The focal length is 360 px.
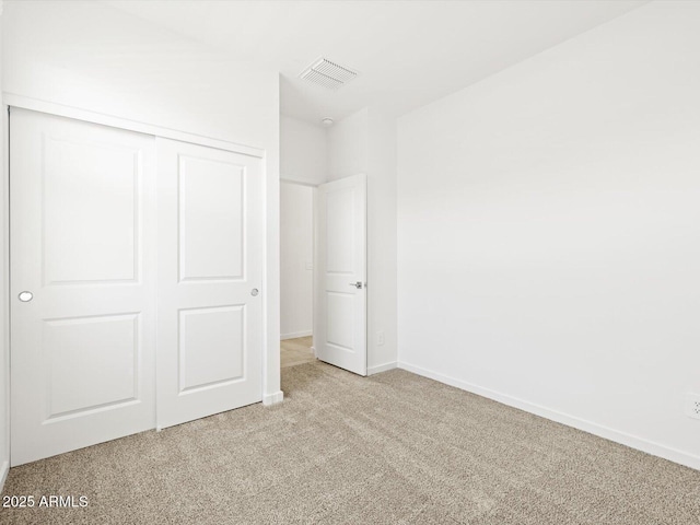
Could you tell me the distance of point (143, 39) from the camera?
235cm

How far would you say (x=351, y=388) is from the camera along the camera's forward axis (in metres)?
3.23

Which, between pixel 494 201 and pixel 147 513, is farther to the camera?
pixel 494 201

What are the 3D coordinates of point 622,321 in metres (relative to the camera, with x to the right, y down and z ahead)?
(1.75, 0.38, 2.29)

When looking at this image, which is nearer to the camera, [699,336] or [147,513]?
[147,513]

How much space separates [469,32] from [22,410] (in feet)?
11.9

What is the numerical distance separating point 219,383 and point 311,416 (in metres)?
0.73

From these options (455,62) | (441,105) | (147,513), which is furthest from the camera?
(441,105)

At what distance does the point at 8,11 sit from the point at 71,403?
221 cm

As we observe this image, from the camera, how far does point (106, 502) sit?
167 cm

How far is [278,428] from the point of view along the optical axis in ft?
8.01

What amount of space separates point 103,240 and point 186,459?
142 centimetres

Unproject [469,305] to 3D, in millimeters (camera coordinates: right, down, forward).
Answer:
(1079, 389, 3219)

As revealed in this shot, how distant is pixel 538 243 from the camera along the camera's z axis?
8.93 feet

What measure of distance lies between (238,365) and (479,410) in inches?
74.5

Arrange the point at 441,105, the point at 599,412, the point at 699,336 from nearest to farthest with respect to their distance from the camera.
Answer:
1. the point at 699,336
2. the point at 599,412
3. the point at 441,105

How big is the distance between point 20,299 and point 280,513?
71.5 inches

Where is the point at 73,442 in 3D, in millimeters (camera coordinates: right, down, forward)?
(-1647, 1073, 2131)

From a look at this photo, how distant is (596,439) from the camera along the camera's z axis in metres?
2.32

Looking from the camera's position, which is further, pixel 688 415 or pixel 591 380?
pixel 591 380

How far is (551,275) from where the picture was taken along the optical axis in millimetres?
2641

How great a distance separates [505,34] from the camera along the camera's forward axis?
250 cm

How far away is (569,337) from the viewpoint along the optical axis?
99.9 inches
